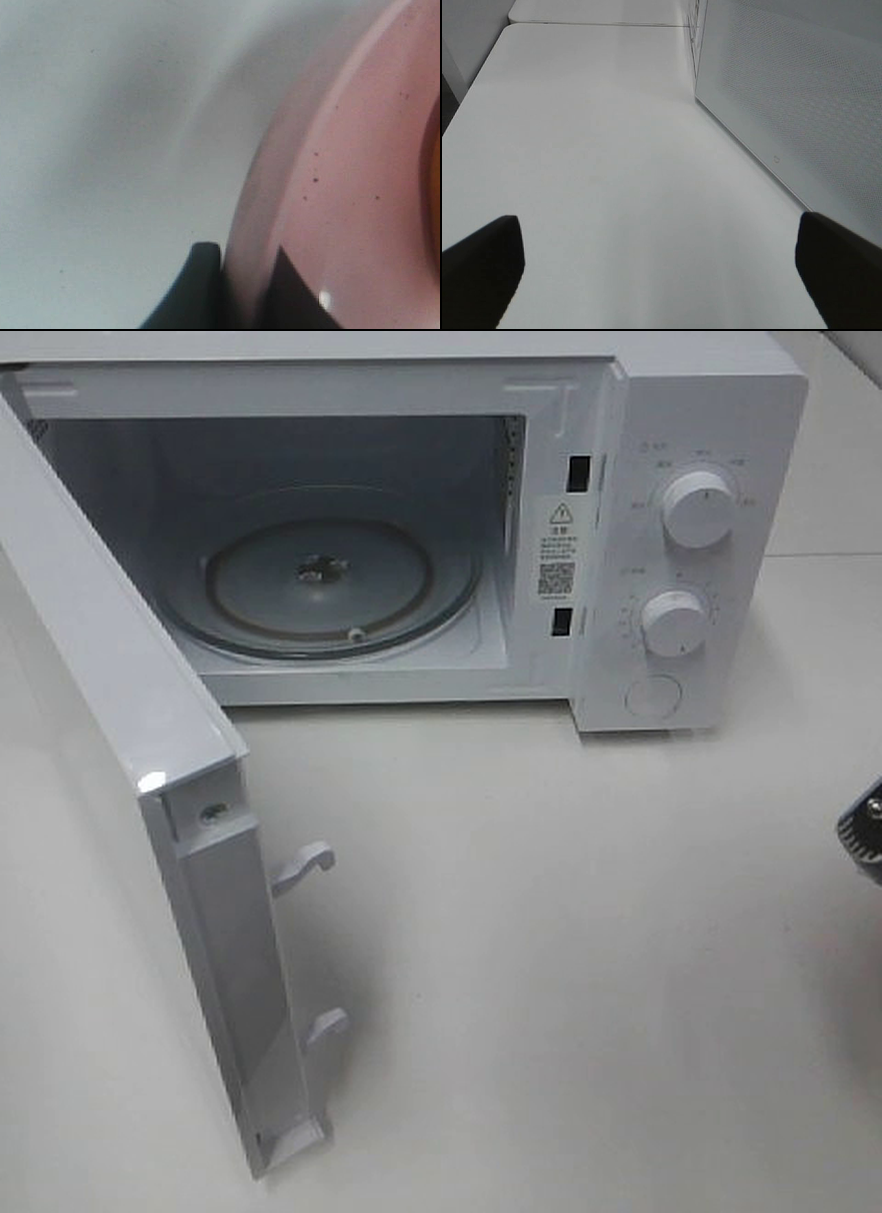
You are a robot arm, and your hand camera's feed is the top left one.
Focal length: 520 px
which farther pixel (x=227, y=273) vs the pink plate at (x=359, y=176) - the pink plate at (x=359, y=176)
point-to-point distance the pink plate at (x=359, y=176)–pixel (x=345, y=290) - 31 mm
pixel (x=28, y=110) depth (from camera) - 179 mm
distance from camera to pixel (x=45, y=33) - 178 mm
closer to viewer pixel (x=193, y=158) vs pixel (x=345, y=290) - pixel (x=345, y=290)
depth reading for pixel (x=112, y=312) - 206 mm
